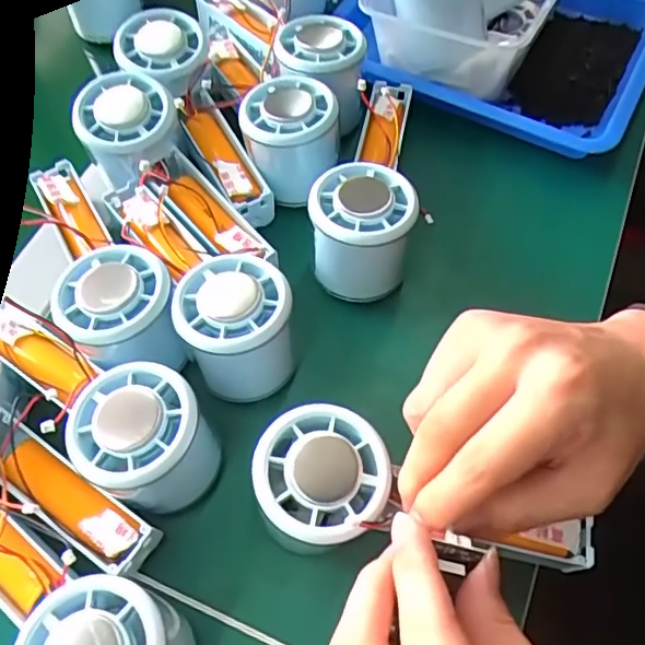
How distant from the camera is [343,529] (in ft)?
0.820

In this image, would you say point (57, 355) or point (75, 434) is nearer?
point (75, 434)

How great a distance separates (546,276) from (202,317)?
38.2cm

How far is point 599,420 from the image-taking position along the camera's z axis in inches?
8.80

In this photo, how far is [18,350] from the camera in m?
0.325

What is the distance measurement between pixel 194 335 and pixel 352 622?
0.144 metres

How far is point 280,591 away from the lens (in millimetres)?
295

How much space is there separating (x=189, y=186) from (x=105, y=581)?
22.2cm

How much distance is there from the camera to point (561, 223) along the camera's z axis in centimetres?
51.6

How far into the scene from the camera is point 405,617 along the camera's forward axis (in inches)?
7.88

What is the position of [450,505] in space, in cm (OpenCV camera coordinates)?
(4.7, 6.8, 22.9)

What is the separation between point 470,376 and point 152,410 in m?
0.137

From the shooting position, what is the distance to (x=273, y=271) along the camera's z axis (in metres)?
0.311

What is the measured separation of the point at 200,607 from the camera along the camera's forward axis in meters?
0.291

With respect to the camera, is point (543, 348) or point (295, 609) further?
point (295, 609)

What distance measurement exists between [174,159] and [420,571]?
276 mm

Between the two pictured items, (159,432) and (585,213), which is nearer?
(159,432)

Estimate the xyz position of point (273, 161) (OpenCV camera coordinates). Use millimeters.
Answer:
(-29, -96, 371)

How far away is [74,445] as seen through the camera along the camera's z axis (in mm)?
270

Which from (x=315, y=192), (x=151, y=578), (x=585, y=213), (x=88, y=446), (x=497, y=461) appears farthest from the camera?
(x=585, y=213)

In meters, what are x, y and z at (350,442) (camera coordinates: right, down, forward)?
(0.012, 0.052, 0.267)

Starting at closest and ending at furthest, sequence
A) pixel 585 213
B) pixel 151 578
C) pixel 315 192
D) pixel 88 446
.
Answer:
1. pixel 88 446
2. pixel 151 578
3. pixel 315 192
4. pixel 585 213

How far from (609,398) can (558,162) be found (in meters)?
0.274
